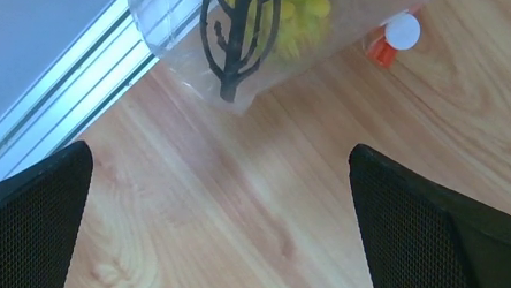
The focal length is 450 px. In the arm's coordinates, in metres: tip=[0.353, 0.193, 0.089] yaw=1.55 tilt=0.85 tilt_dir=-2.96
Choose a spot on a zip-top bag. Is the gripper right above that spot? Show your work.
Zip-top bag: at (175, 21)
Going straight down, the gripper lands at: (253, 136)
Error right in the picture ≈ -0.040 m
Error up in the picture ≈ 0.057 m
Picture right, in the arm's axes = (cos(yaw), sin(yaw)) = (cos(1.55), sin(1.55)) = (0.021, 1.000)
Picture up, in the arm's axes = (-sin(yaw), cos(yaw)) = (-1.000, 0.021)
Move = error right × picture right + error up × picture up = -0.040 × (0.021, 1.000) + 0.057 × (-1.000, 0.021) = (-0.058, -0.039) m
Goal = tip + move = (0.353, 0.193) + (-0.058, -0.039) = (0.295, 0.154) m
Length of the move = √((-0.058)² + (-0.039)²) = 0.070 m
Lined up (within 0.02 m)? 0.070 ≥ 0.02, so no
